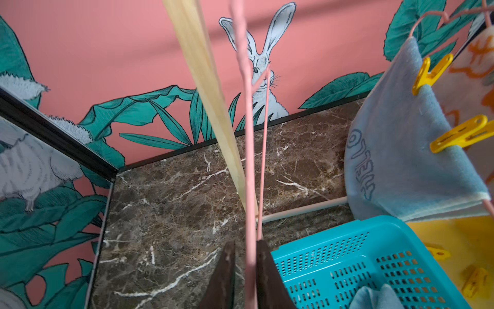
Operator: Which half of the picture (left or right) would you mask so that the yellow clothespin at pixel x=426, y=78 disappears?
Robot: Right
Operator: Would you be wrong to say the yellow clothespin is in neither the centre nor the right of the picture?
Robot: Yes
